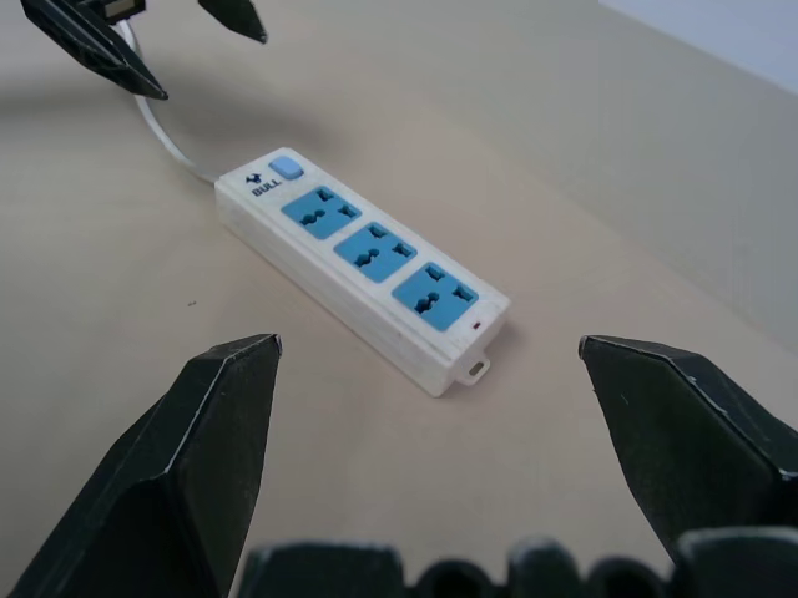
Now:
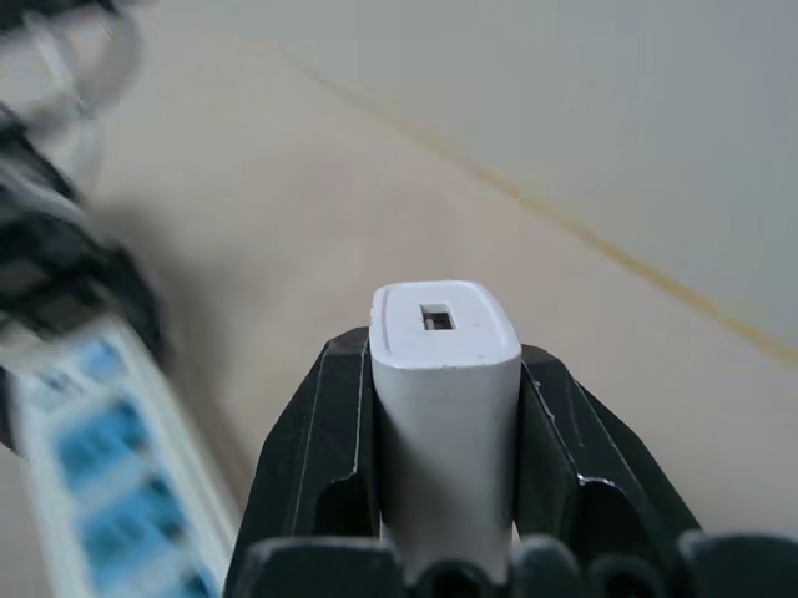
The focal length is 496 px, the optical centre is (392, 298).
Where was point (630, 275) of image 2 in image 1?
[604, 209]
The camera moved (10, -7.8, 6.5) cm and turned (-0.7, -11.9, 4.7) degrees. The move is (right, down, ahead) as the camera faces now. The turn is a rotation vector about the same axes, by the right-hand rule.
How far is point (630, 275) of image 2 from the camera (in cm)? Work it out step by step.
In image 1: (604, 209)
Lens distortion: small
Corrected for the turn = (604, 209) rotated by (0.7, 11.9, -4.7) degrees = (731, 168)
Disparity in y = 168 - 275 = -107 px
Pixels from centre = 168 - 298 = -130 px
Depth = (focal length * move down - pixels from centre * move ahead) / disparity = (496 * (-7.8) - (-130) * 6.5) / (-107) = (-3868.8 - (-845)) / (-107) = -3023.8 / (-107) = 28.3 cm
